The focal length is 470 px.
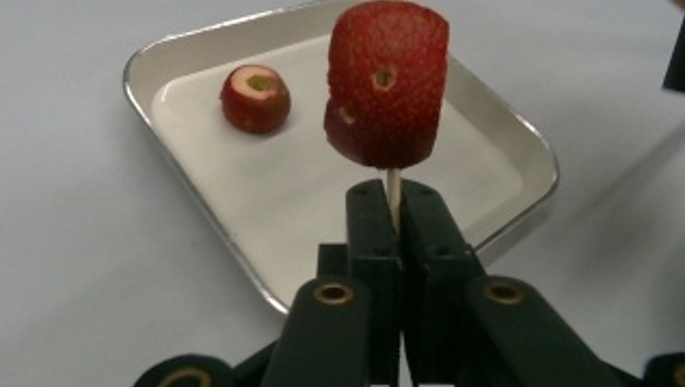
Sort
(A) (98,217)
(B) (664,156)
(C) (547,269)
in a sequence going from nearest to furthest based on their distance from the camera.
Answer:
(A) (98,217) → (C) (547,269) → (B) (664,156)

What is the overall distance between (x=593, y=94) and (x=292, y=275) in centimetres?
22.6

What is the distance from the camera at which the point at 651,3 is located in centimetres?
38.5

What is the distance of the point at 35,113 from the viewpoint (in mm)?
186

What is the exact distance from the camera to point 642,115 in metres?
0.282

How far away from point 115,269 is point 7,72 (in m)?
0.108

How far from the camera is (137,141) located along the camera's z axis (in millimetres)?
189

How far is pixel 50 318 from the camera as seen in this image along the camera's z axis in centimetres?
14.2

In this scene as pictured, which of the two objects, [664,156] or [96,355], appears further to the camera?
[664,156]

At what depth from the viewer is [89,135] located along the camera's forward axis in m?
0.186

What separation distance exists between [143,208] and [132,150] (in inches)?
1.13

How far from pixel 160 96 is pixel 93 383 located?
4.68 inches

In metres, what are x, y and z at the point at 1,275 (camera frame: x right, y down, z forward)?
(-0.108, 0.026, 0.147)

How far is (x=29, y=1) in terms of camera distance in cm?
22.4

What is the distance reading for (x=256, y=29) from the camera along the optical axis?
22.5 cm

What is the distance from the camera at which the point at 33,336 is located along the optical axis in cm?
13.9

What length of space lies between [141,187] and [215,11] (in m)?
0.120

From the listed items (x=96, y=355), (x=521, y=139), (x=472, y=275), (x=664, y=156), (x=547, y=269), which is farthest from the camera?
(x=664, y=156)

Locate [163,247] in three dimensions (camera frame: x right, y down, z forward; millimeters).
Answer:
(-63, 19, 164)

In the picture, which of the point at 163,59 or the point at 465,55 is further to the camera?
the point at 465,55

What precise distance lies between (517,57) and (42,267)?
27.2 cm

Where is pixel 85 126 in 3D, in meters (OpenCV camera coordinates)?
(-0.104, -0.027, 0.188)

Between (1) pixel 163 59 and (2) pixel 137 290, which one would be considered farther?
(1) pixel 163 59
